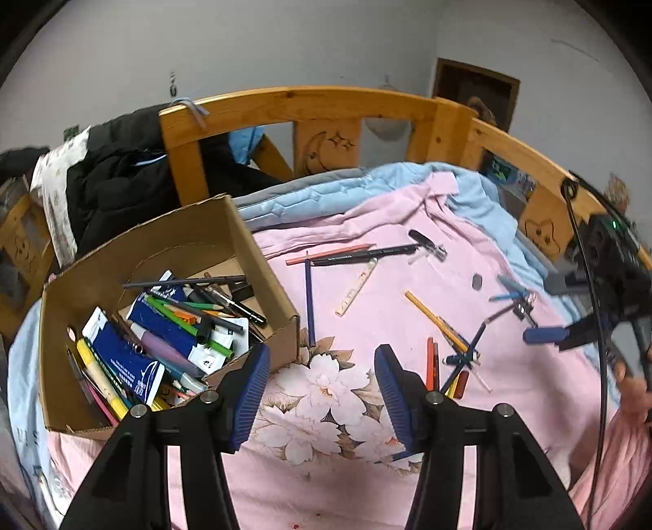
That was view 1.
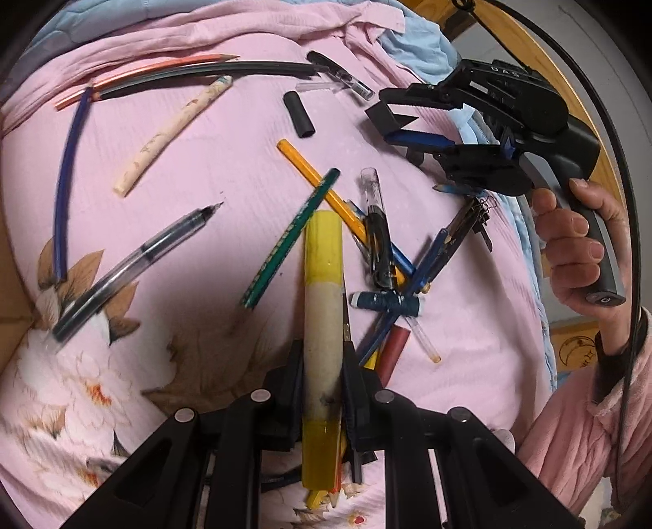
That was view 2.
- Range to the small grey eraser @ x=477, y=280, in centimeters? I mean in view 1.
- 36.1 cm
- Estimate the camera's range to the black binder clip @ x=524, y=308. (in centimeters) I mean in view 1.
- 32.1 cm
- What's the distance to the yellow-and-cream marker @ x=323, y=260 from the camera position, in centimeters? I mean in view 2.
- 12.2 cm
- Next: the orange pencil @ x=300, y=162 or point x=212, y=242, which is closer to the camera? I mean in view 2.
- point x=212, y=242
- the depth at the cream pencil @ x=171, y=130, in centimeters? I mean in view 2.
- 10.7 cm
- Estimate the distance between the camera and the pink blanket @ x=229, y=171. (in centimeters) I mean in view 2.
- 12.4 cm
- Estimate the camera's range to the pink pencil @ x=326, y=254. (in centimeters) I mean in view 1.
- 36.6 cm
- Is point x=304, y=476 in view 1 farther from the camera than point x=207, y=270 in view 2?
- yes
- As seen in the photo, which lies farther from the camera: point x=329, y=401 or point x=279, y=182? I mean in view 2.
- point x=279, y=182
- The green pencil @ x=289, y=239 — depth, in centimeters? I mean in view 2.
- 12.7 cm
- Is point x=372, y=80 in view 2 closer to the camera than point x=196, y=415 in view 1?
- no
